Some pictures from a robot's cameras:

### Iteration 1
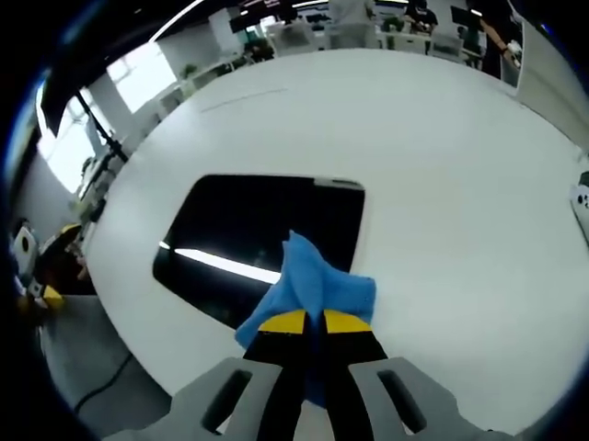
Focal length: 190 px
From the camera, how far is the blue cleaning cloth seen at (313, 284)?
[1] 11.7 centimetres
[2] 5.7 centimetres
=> [1]
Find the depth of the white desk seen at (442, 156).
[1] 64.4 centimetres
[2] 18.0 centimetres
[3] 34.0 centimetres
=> [2]
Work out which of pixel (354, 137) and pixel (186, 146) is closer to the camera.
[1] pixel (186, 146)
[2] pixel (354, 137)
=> [2]
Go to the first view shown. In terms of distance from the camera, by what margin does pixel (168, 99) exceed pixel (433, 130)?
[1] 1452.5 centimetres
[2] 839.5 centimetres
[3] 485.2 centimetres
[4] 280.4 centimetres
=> [4]

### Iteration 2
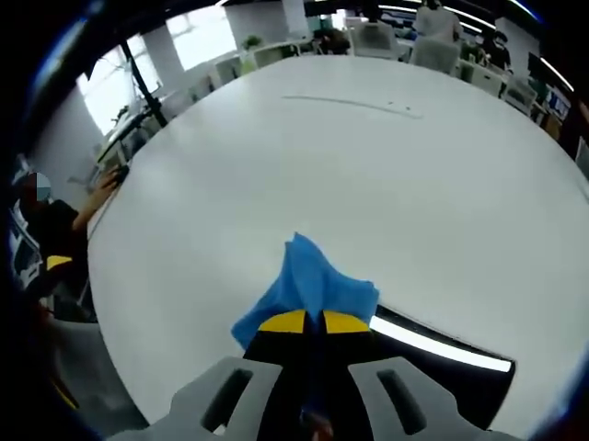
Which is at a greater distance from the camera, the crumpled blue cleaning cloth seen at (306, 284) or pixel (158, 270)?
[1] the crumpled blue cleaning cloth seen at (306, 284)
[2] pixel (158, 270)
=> [2]
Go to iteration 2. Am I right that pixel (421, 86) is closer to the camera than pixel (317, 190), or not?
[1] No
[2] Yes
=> [1]

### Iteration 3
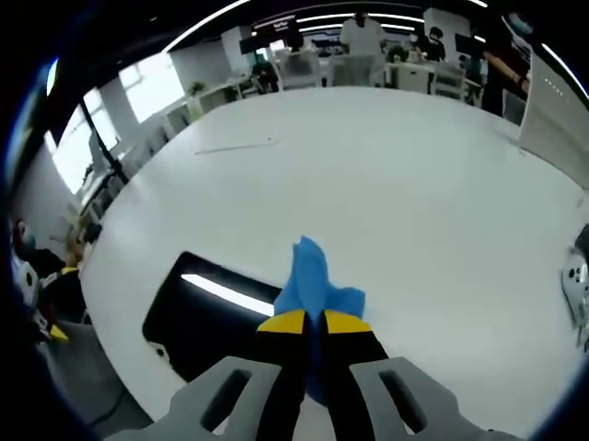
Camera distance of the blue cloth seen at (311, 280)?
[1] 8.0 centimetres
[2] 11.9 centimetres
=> [2]
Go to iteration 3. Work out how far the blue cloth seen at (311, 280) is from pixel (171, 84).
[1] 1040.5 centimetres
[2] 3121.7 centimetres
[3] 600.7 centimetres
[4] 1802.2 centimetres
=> [3]
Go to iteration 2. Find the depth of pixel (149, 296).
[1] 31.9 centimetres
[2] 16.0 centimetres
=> [2]
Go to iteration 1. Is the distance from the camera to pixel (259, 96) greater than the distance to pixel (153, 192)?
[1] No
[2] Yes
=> [2]
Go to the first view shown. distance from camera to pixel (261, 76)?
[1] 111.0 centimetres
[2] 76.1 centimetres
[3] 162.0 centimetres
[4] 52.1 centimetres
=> [4]
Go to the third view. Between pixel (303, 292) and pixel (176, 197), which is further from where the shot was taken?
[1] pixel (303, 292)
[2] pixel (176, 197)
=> [2]
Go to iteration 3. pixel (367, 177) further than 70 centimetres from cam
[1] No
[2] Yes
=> [1]
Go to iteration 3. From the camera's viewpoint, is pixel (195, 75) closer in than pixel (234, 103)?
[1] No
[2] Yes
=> [1]
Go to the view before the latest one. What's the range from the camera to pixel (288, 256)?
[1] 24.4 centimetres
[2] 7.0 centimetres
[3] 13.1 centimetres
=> [3]
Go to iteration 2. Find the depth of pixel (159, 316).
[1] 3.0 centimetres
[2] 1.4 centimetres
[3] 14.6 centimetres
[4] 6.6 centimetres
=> [3]
